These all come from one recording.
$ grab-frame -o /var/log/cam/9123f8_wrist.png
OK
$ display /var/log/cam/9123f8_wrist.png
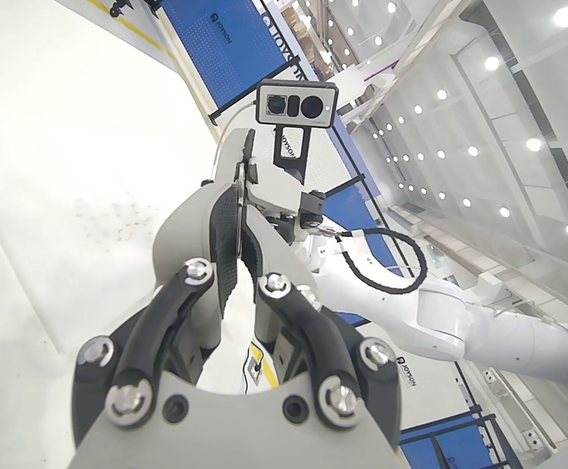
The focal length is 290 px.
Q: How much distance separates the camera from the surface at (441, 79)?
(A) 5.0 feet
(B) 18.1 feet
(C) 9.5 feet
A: B
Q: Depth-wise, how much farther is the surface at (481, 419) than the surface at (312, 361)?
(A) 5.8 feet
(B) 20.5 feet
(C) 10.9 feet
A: A
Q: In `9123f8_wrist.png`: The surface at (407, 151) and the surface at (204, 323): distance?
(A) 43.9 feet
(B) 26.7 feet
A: B
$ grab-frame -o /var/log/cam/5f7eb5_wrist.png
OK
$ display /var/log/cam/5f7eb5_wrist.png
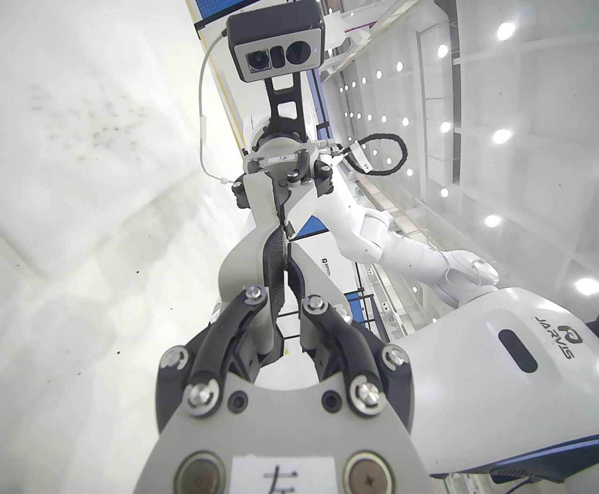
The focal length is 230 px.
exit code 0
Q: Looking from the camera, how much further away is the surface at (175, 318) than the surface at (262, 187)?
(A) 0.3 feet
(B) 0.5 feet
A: A
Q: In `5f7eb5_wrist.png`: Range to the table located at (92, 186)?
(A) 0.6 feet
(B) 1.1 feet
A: A
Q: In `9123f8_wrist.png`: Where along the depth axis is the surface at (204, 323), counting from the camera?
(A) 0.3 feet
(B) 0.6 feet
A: A
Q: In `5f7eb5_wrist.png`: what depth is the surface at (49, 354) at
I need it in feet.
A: 0.4 feet.
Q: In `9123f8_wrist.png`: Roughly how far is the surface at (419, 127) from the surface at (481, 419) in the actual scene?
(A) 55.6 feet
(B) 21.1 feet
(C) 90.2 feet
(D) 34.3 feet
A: B
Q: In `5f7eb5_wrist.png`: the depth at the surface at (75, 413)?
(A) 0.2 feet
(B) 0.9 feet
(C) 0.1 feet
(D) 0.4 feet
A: D
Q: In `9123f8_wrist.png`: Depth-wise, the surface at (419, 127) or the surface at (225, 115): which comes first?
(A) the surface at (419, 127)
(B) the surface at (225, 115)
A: B
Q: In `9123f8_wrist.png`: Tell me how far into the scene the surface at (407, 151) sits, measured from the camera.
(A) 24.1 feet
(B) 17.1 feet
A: A
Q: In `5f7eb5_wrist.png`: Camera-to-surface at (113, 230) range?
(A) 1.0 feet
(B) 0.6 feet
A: B
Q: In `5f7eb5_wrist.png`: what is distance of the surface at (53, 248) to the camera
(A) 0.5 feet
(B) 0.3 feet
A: A
